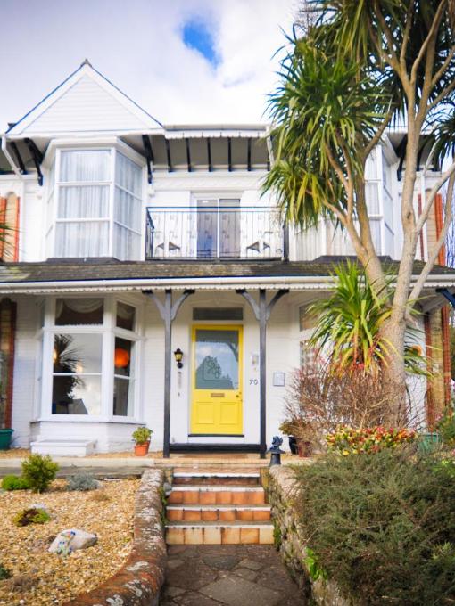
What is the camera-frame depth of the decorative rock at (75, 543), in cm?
454.3
